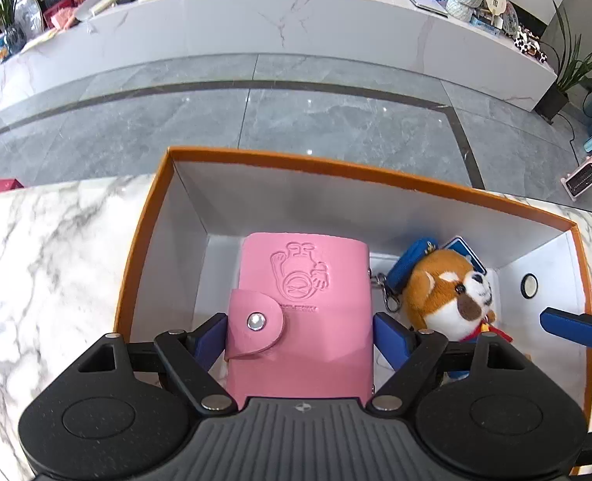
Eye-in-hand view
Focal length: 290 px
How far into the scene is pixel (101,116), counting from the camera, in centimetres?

83.9 centimetres

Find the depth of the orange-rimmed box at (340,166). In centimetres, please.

14.2 centimetres

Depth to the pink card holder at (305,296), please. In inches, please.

5.2 inches

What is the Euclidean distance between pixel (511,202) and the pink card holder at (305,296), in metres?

0.139 metres

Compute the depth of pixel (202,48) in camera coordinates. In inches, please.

37.1 inches

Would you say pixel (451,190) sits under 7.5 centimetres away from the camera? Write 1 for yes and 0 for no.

0

